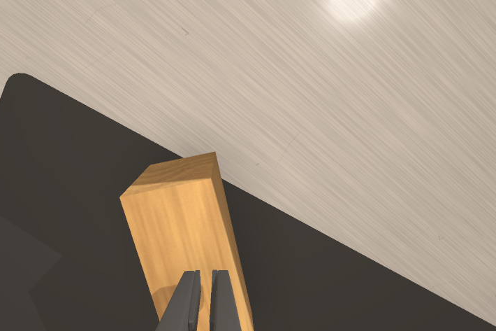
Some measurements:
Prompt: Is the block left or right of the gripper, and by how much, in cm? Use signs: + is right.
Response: -1.0

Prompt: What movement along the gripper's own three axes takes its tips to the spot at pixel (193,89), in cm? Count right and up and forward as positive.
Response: -1.0, 8.1, 6.8

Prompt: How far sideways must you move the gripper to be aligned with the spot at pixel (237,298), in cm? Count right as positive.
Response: 1.4

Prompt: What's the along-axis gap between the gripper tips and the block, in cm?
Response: 0.8

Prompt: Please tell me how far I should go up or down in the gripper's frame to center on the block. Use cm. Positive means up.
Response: 2.0

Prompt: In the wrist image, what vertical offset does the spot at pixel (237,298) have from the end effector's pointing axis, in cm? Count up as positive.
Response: -1.6

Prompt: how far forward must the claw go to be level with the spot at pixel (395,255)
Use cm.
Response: 6.4

